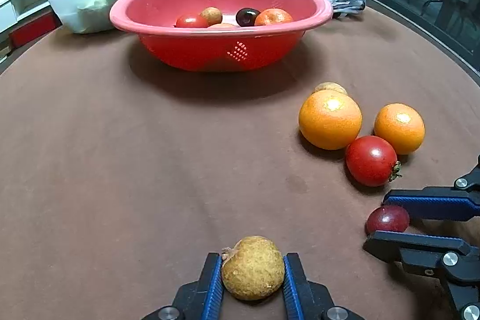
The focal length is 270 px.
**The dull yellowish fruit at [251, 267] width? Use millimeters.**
26mm

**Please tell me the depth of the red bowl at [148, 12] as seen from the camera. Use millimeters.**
217mm

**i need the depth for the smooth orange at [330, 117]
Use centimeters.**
14.8cm

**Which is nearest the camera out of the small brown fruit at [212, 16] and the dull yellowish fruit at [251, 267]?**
The dull yellowish fruit

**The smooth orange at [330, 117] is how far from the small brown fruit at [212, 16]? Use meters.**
0.188m

